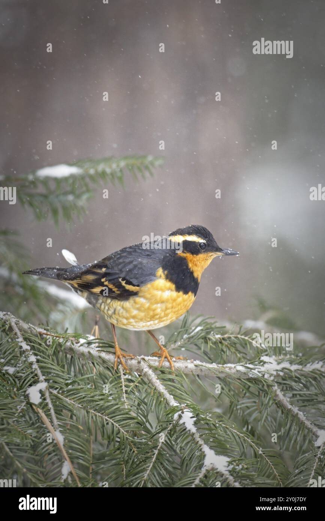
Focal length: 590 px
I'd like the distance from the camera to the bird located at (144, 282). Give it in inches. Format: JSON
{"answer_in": 23.0}
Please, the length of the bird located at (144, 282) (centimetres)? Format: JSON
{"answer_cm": 21.5}
